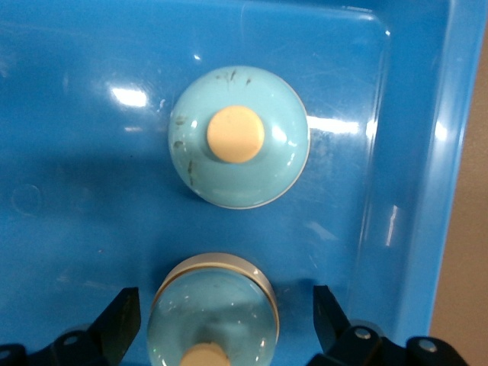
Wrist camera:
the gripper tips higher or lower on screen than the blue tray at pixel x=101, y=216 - Lower.
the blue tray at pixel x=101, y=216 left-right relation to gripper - Left.
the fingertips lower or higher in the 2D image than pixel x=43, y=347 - Higher.
